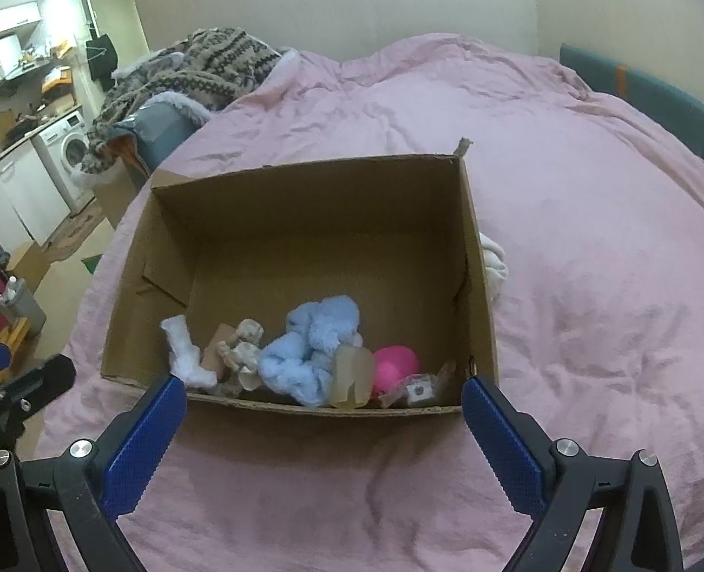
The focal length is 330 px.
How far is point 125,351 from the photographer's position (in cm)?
23.0

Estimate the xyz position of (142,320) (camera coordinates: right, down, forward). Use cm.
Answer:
(-18.7, 3.1, 25.5)

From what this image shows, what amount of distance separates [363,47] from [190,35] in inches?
33.12

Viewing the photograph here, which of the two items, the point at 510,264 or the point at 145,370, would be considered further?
the point at 510,264

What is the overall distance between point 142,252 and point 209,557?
0.874ft

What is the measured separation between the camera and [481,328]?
204mm

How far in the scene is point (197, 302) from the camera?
33.0 centimetres

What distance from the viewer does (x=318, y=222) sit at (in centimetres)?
32.3

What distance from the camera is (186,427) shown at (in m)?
0.252

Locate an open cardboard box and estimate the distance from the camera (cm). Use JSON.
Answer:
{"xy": [308, 211], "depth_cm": 30.9}

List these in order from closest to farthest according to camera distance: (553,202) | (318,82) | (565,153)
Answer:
(553,202) → (565,153) → (318,82)

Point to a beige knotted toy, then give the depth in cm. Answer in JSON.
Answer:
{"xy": [240, 349], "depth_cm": 26.3}

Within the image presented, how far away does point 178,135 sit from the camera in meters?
0.610

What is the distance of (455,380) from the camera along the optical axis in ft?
0.849

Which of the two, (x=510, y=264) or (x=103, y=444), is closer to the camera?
(x=103, y=444)

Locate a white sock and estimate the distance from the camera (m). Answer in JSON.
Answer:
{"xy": [183, 352], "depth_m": 0.264}

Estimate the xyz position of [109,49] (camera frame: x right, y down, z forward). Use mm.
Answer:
(-2232, -2257, 1904)

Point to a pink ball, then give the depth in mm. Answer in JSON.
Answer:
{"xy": [397, 366], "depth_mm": 248}

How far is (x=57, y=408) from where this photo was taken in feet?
0.901

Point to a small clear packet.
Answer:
[413, 390]

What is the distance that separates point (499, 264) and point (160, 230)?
339mm

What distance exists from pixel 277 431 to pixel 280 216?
0.650ft
